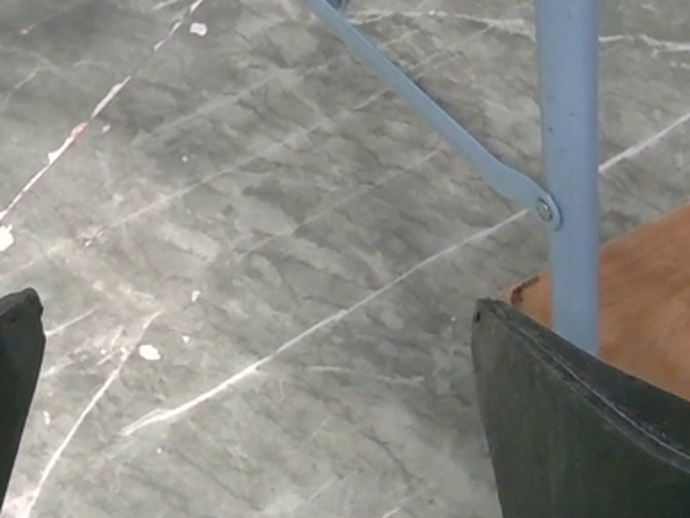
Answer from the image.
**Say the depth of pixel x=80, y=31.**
0.327 m.

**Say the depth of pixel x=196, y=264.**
0.314 m.

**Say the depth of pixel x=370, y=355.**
0.316 m.

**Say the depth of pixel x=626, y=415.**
0.091 m.

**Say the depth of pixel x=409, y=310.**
0.321 m.

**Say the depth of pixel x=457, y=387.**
0.318 m.

